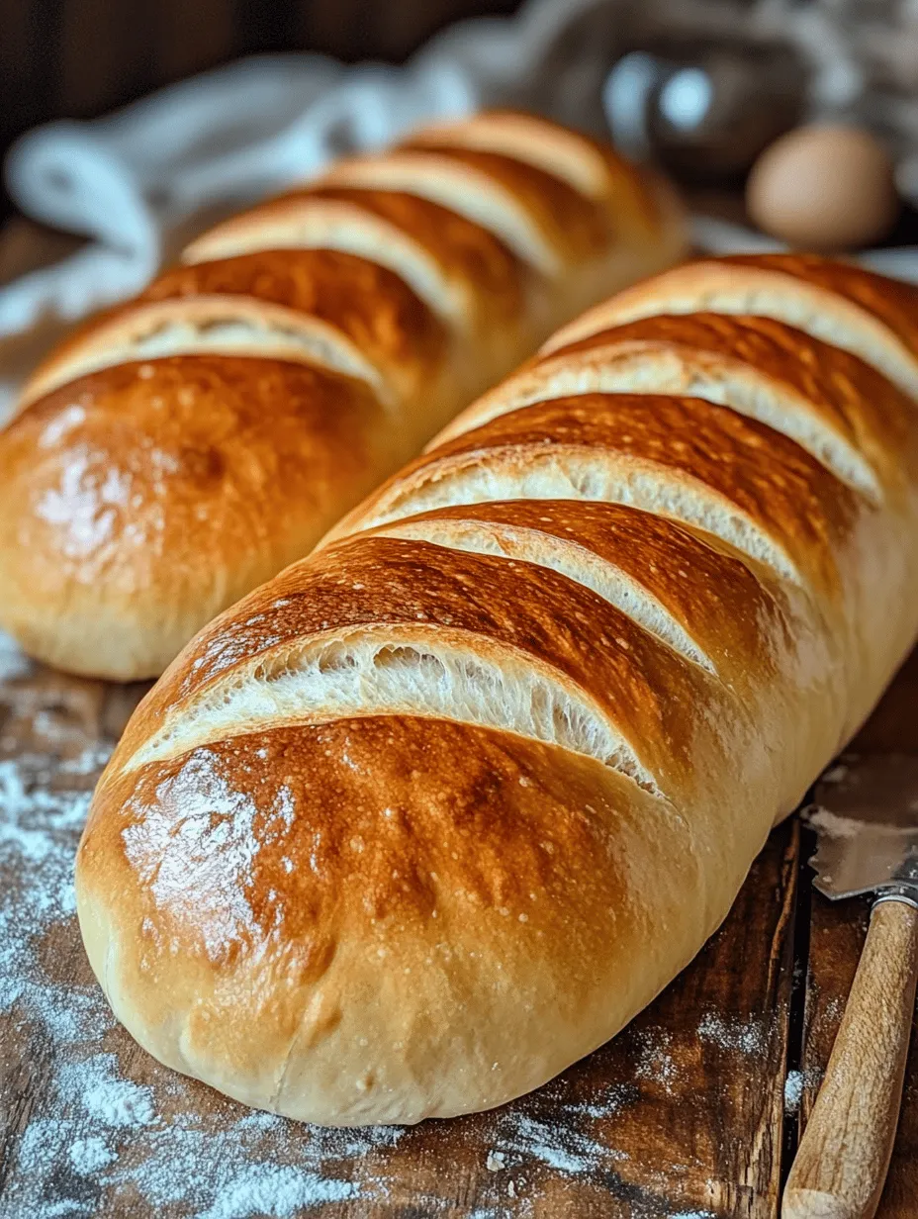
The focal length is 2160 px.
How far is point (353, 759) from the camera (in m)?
0.470
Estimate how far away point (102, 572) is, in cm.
58.5
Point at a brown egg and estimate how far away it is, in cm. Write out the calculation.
Position in the image: (823, 188)
Endpoints: (746, 187), (895, 190)
Size in pixels = √((895 - 746)² + (190 - 187)²) = 149 px
Actual size ≈ 5.4 cm
Distance from the camera = focal length · actual size / size in pixels = 2160 · 5.4 / 149 = 78.3 cm
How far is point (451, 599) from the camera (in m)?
0.491
